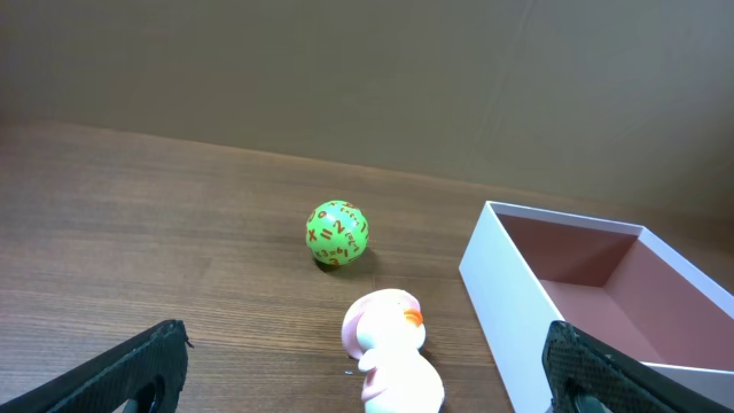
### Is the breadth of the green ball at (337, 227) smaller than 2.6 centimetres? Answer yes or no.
no

